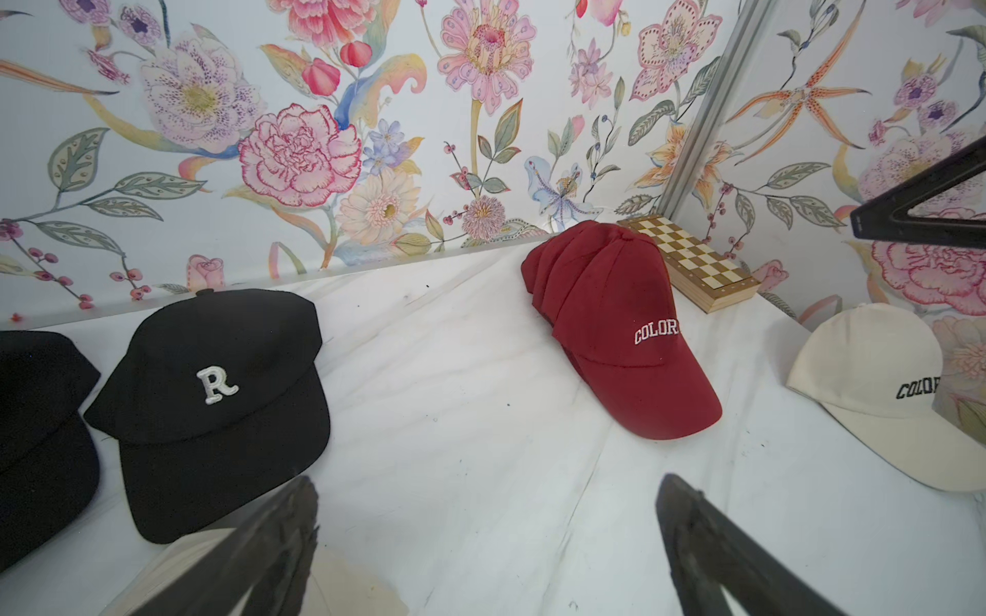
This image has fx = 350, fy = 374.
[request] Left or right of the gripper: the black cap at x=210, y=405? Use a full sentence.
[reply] The side of the gripper that the black cap at x=210, y=405 is on is the left.
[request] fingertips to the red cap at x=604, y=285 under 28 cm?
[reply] nope
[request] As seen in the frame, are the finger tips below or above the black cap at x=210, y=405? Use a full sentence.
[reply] In the frame, the finger tips are below the black cap at x=210, y=405.
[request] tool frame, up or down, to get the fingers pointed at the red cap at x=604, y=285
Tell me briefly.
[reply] Shift down.
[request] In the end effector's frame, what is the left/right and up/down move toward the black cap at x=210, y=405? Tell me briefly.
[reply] Move 25.5 cm left and 13.6 cm down.
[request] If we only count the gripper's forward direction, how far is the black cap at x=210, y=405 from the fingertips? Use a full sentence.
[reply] The approach depth from the fingertips to the black cap at x=210, y=405 is about 18.0 cm.
